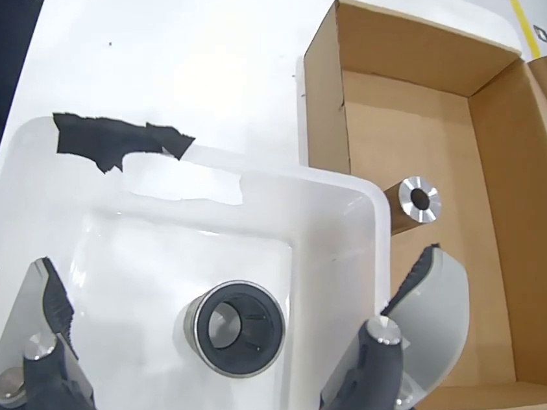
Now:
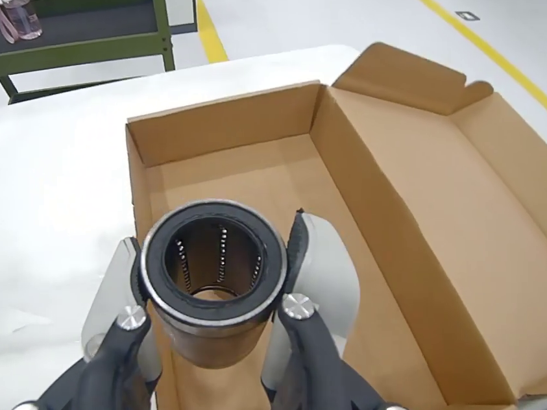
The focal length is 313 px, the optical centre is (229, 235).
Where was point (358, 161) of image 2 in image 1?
[528, 152]
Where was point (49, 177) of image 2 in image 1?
[192, 25]
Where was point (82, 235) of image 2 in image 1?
[229, 112]
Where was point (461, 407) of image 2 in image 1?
[531, 385]
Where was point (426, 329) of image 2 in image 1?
[528, 318]
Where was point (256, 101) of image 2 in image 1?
[460, 44]
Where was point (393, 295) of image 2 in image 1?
[502, 281]
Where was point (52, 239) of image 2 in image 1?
[194, 103]
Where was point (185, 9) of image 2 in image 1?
out of view
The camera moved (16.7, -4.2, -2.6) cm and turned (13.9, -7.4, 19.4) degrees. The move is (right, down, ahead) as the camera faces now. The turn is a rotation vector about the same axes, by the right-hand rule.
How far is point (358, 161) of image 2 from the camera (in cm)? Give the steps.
Same point in image 1: (528, 152)
Lens distortion: too large to triangulate
Estimated depth ≈ 28.8 cm
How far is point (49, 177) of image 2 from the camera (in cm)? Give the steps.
Same point in image 1: (192, 25)
Lens distortion: small
Corrected for the turn = (192, 25) rotated by (-13.9, 7.4, -19.4) degrees = (187, 137)
Disparity in x = 187 - 49 = 138 px
Pixels from centre = 187 - 229 = -42 px
Depth = (focal length * move right - pixels from centre * move ahead) / disparity = (313 * 16.7 - (-42) * (-2.6)) / 138 = (5227.1 - 109.2) / 138 = 5117.9 / 138 = 37.1 cm
